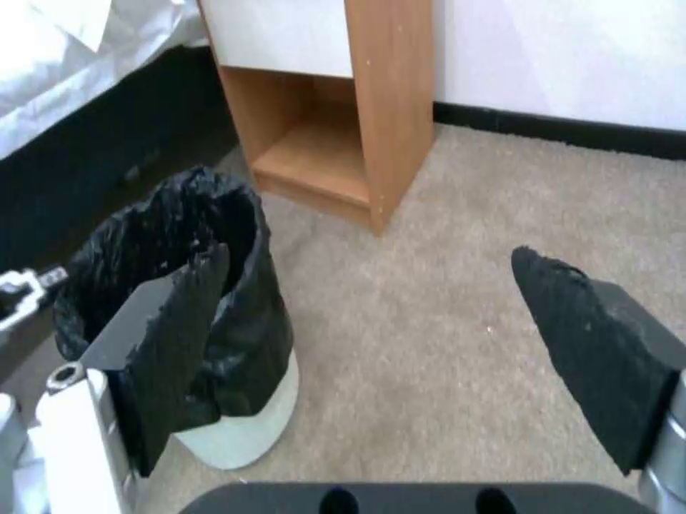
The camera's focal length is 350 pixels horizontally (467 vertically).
Query: Let me know the depth of the spot at pixel x=631, y=411. Give it in millimetres. Use a full sentence.
Result: The estimated depth of the spot at pixel x=631, y=411 from the camera is 77 millimetres.
Query: distance from camera to the spot at pixel x=336, y=298 (millimetres)? Use a full sentence.
Result: The camera sees the spot at pixel x=336, y=298 at a depth of 718 millimetres.
Query: Find the depth of the bin at x=243, y=420. Give it in millimetres. Use a full sentence.
Result: In camera coordinates, the bin at x=243, y=420 has a depth of 497 millimetres.
Query: Report the depth value at the nightstand at x=386, y=106. Give it in millimetres. Use a full sentence.
Result: The camera is separated from the nightstand at x=386, y=106 by 712 millimetres.
Query: Quick one: depth of the spot at pixel x=340, y=420 (millimetres)? Use a full sentence.
Result: From where the picture was taken, the spot at pixel x=340, y=420 is about 570 millimetres away.
Query: Depth estimate for the spot at pixel x=309, y=298, please. Give it in millimetres. Use a full sentence.
Result: The range from the camera to the spot at pixel x=309, y=298 is 732 millimetres.
Query: Please verify whether the lens is less than 1000 millimetres from the spot at pixel x=500, y=383.
Result: yep
Query: please estimate depth for the spot at pixel x=395, y=438
Give it in millimetres. Use a full sentence.
Result: The estimated depth of the spot at pixel x=395, y=438 from the camera is 536 millimetres.
